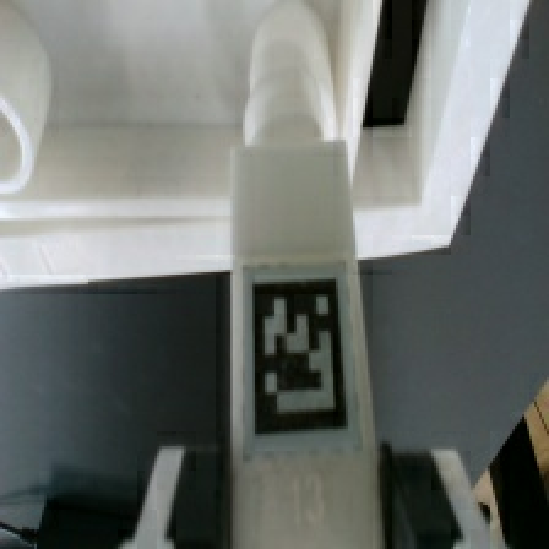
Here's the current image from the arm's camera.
From the viewpoint, the surface at x=67, y=368 is farther than the surface at x=285, y=60 by approximately 16.7 cm.
The depth at the round socket @ x=300, y=99 is 10.1 cm.
The surface at x=28, y=94 sits 14.6 cm from the camera.
The slab @ x=148, y=221 has a depth from the camera of 16.7 cm.
From the camera's viewpoint, the farther of the surface at x=50, y=412 and the surface at x=400, y=104 is the surface at x=50, y=412.
The 3D distance between the slab @ x=148, y=221 and the round socket @ x=300, y=99 comes to 9.1 cm.
